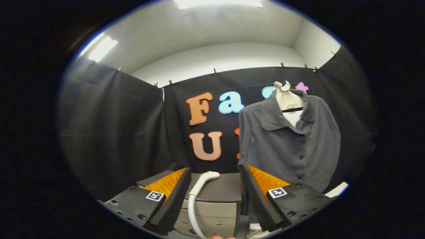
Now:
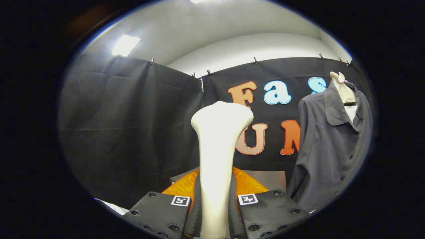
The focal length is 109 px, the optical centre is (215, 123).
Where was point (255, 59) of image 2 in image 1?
[214, 71]
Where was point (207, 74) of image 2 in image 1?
[168, 84]
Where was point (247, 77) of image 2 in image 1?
[205, 88]
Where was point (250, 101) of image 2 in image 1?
[206, 111]
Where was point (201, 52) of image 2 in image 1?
[167, 60]
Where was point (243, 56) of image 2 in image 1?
[207, 66]
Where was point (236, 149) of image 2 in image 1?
[195, 156]
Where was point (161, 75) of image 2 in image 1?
[125, 84]
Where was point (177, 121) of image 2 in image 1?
[139, 130]
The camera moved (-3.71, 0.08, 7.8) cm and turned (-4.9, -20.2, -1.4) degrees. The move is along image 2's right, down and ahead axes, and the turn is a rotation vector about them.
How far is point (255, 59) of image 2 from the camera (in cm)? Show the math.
Match in image 1: (214, 71)
Lens distortion: too large to triangulate
Depth ≈ 87.8 cm
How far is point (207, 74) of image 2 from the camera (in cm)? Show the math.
Match in image 1: (168, 84)
Lens distortion: too large to triangulate
Depth ≈ 121.6 cm
